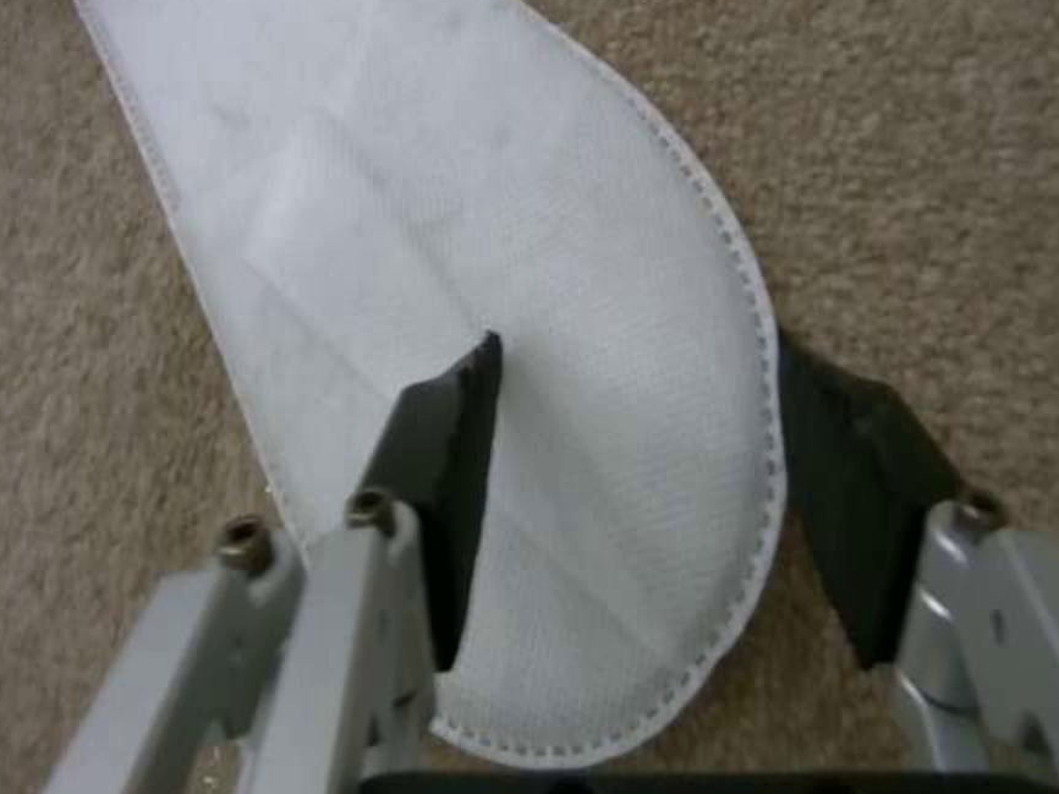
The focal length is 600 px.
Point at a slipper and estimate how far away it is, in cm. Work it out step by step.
Pixel: (482, 213)
Opposite edges: (237, 394), (723, 198)
Apparent size = √((723 − 237)² + (394 − 198)²) = 524 px
Physical size ≈ 12.2 cm
Distance = focal length × physical size / apparent size = 600 × 12.2 / 524 = 14.0 cm
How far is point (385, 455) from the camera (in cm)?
8.7
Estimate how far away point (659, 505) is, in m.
0.121
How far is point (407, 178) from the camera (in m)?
0.146
